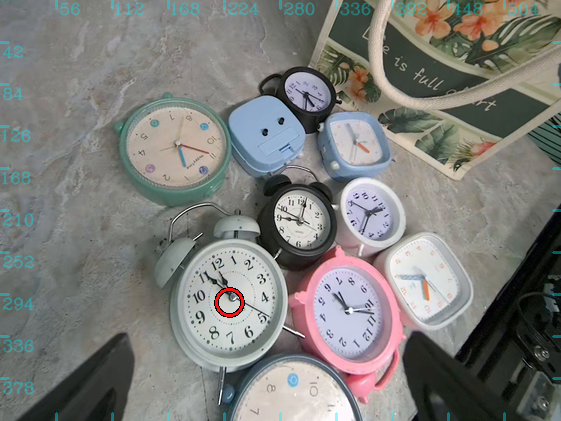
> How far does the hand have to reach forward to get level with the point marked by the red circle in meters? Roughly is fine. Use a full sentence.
Along where the gripper points, the separation between its tips and the point marked by the red circle is 0.12 metres.
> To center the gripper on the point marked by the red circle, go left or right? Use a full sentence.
To reach the point marked by the red circle, the hand has to go left.
